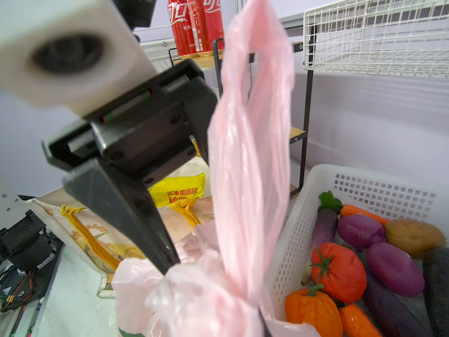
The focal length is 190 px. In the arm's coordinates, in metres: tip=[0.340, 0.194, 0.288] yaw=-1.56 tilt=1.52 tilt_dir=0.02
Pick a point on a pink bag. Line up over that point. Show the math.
Pink bag: at (206, 298)
Going straight down, the gripper lands at: (227, 271)
Error right in the picture ≈ -0.005 m
Error up in the picture ≈ -0.022 m
Picture right, in the arm's axes = (cos(yaw), sin(yaw)) = (cos(-1.56), sin(-1.56)) = (0.011, -1.000)
Picture up, in the arm's axes = (-sin(yaw), cos(yaw)) = (1.000, 0.011)
Move = error right × picture right + error up × picture up = -0.005 × (0.011, -1.000) + (-0.022) × (1.000, 0.011) = (-0.022, 0.005) m
New position = tip + move = (0.340, 0.194) + (-0.022, 0.005) = (0.318, 0.199) m
Distance to move = √((-0.022)² + 0.005²) = 0.023 m
Lined up to begin with (within 0.02 m)? 0.023 ≥ 0.02, so no
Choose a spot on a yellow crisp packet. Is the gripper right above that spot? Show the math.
Yellow crisp packet: at (176, 188)
Going straight down, the gripper lands at: (227, 271)
Error right in the picture ≈ -0.099 m
Error up in the picture ≈ 0.205 m
Picture right, in the arm's axes = (cos(yaw), sin(yaw)) = (cos(-1.56), sin(-1.56)) = (0.011, -1.000)
Picture up, in the arm's axes = (-sin(yaw), cos(yaw)) = (1.000, 0.011)
Move = error right × picture right + error up × picture up = -0.099 × (0.011, -1.000) + 0.205 × (1.000, 0.011) = (0.204, 0.101) m
New position = tip + move = (0.340, 0.194) + (0.204, 0.101) = (0.544, 0.295) m
Distance to move = √(0.204² + 0.101²) = 0.228 m
Lined up (within 0.02 m)? 0.228 ≥ 0.02, so no
